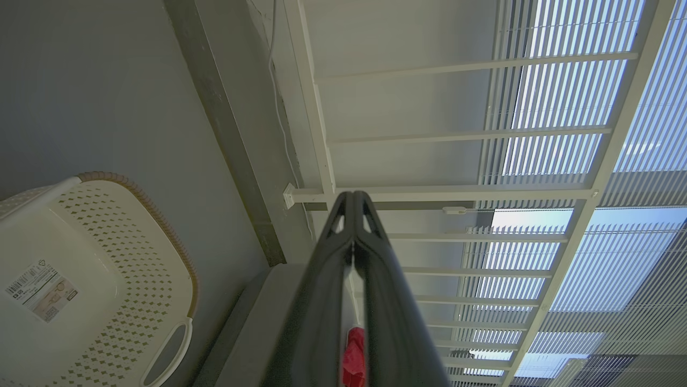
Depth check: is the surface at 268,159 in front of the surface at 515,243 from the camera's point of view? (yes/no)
yes

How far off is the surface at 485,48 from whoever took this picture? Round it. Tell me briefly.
About 83 centimeters.

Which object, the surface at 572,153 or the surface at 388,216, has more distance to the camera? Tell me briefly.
Farther: the surface at 388,216

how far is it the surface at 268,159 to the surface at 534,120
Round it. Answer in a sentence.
I'd say 86 centimeters.

